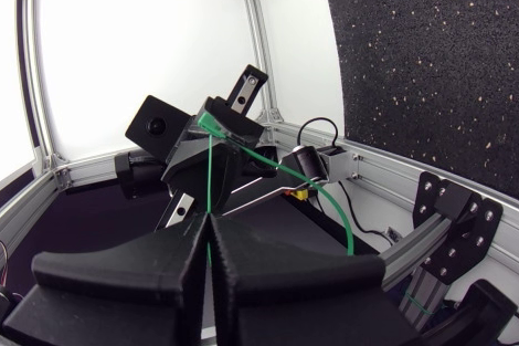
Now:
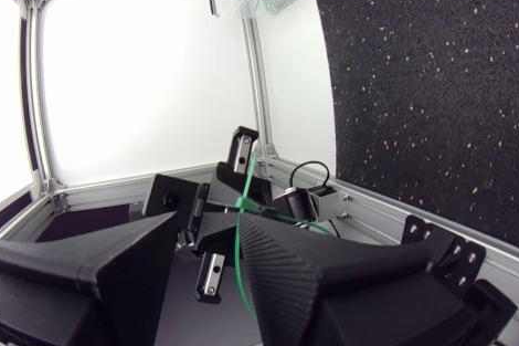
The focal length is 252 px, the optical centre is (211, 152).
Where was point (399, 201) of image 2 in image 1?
[411, 159]
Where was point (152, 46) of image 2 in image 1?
[151, 15]
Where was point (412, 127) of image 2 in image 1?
[421, 81]
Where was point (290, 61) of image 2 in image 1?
[293, 23]
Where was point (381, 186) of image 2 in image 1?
[392, 144]
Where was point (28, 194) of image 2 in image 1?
[29, 171]
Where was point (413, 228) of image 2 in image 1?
[428, 185]
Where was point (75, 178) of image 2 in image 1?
[78, 152]
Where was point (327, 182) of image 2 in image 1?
[336, 142]
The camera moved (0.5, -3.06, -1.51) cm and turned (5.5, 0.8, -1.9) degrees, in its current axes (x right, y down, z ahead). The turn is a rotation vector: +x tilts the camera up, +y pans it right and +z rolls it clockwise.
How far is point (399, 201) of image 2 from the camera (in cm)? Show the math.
Match in image 1: (411, 159)
Lens distortion: too large to triangulate
Estimated depth ≈ 33.6 cm
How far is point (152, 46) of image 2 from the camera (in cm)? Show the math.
Match in image 1: (151, 15)
Lens distortion: too large to triangulate
Estimated depth ≈ 74.7 cm
